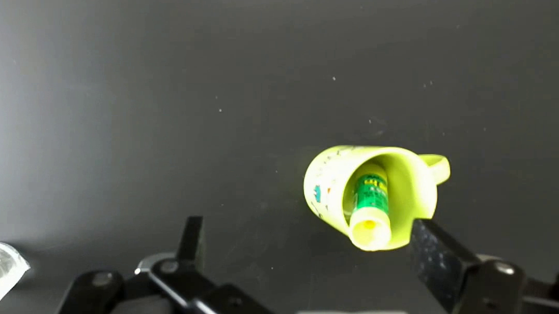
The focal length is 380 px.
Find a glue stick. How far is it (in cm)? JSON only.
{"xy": [371, 222], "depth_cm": 30.2}
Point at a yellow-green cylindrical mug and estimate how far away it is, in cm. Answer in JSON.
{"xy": [419, 171], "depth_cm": 31.9}
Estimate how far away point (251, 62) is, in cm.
37.4
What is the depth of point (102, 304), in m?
0.10
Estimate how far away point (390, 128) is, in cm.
40.4
